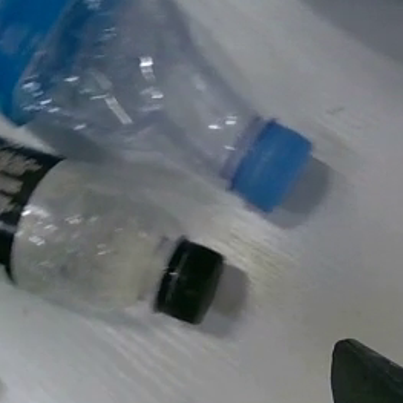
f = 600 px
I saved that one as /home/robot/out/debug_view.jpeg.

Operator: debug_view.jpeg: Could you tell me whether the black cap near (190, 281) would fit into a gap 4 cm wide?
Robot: Yep
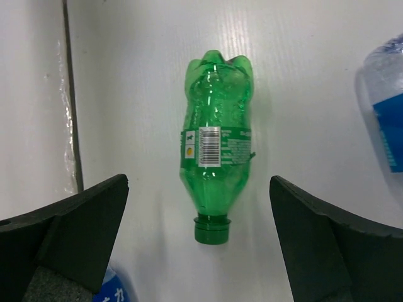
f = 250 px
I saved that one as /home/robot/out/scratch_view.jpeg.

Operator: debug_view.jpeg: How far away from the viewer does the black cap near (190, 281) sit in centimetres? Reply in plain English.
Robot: The range from the camera to the black cap near (190, 281) is 22.1 cm.
